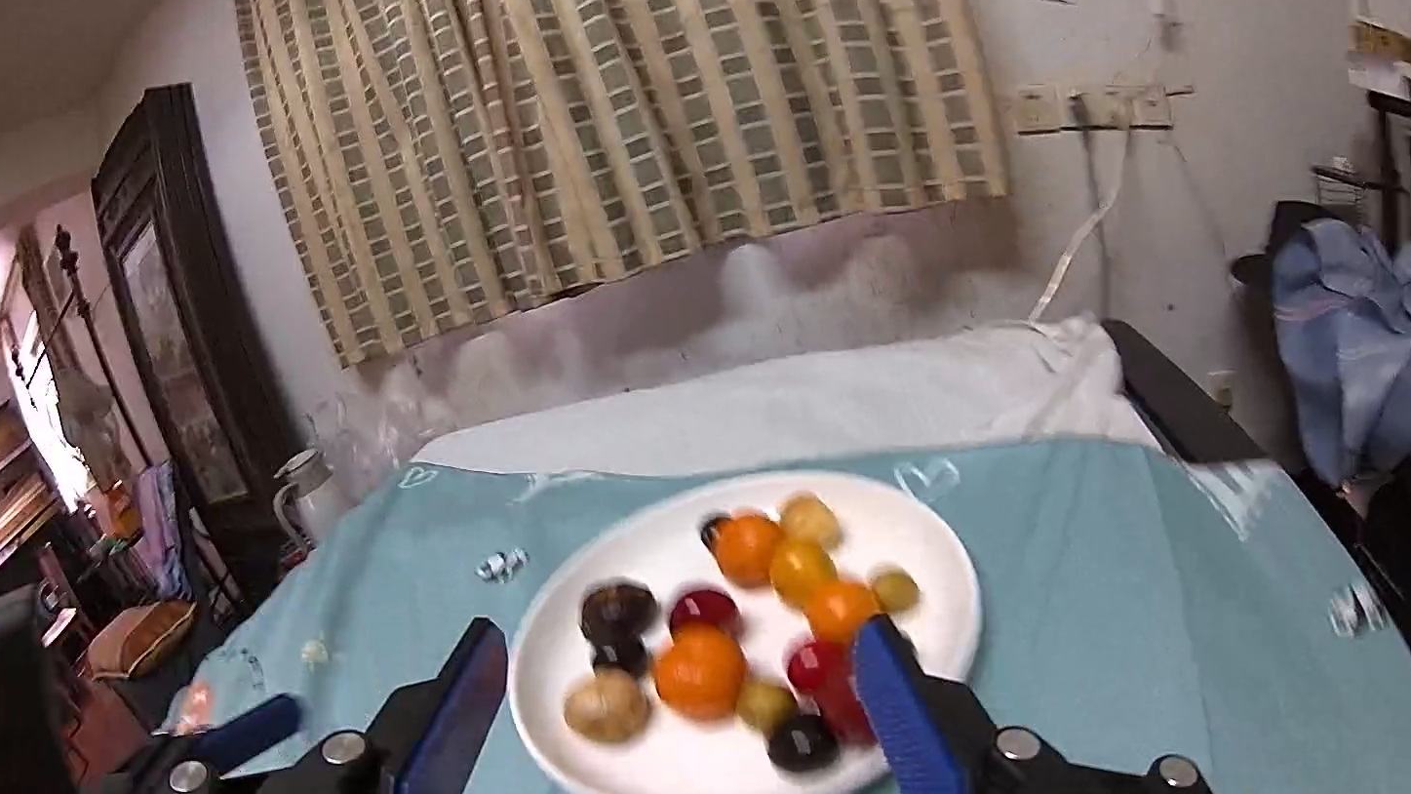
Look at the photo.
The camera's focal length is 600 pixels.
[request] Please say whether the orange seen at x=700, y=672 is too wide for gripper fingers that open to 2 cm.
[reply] yes
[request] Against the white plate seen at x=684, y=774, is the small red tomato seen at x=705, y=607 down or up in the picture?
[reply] up
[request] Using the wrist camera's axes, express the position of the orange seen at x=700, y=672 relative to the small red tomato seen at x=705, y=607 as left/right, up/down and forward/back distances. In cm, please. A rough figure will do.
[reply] 0 cm left, then 2 cm down, then 4 cm back
